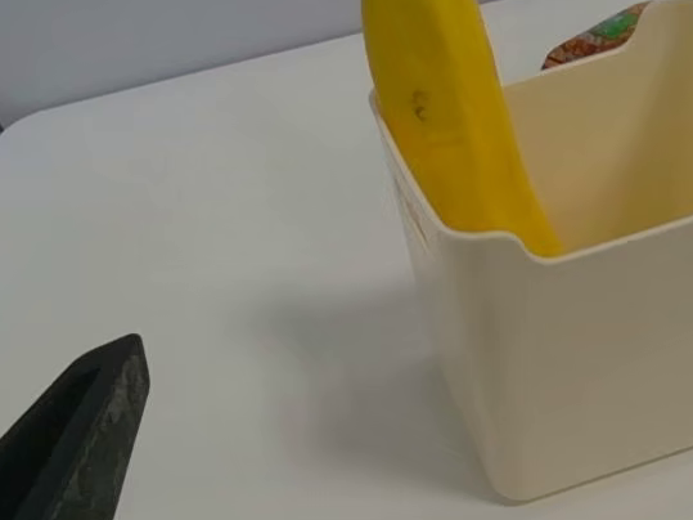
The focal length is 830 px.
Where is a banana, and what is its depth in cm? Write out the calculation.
Pixel: (440, 99)
Edge pixels: (379, 111), (495, 72)
Apparent span = sqrt((495 - 379)^2 + (111 - 72)^2) = 122 px
True span: about 3.6 cm
Distance = focal length * true span / apparent span = 830 * 3.6 / 122 = 24.5 cm
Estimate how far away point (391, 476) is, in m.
0.320
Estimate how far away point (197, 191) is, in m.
0.493
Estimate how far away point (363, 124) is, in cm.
51.1
